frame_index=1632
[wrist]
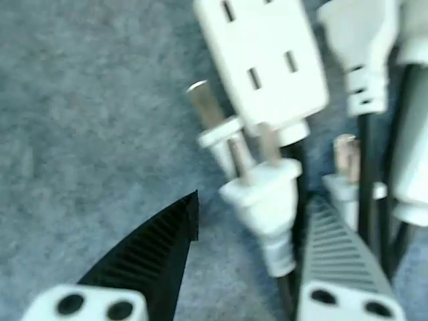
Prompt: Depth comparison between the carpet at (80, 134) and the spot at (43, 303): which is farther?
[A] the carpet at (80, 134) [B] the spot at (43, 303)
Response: [A]

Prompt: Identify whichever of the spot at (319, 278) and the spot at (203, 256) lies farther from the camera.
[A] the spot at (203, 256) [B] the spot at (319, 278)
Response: [A]

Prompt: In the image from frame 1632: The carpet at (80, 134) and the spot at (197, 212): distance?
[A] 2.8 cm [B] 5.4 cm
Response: [B]

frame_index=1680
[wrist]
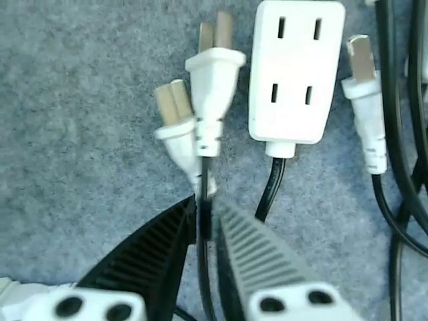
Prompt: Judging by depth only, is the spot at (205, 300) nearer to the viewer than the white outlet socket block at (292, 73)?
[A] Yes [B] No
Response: [B]

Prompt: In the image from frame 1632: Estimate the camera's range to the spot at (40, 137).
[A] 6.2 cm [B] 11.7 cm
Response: [B]

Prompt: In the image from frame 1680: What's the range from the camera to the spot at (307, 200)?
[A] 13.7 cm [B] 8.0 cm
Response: [A]

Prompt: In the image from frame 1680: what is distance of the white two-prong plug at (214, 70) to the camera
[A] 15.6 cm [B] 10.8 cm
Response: [B]

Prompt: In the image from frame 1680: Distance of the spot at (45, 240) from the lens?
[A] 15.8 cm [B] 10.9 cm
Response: [A]

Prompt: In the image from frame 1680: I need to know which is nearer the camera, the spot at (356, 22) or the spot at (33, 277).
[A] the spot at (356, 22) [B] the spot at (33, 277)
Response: [A]

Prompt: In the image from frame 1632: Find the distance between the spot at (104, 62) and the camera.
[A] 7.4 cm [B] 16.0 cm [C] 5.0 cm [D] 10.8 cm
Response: [D]

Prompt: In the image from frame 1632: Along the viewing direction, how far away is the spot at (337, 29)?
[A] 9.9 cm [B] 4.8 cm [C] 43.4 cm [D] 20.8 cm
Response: [A]

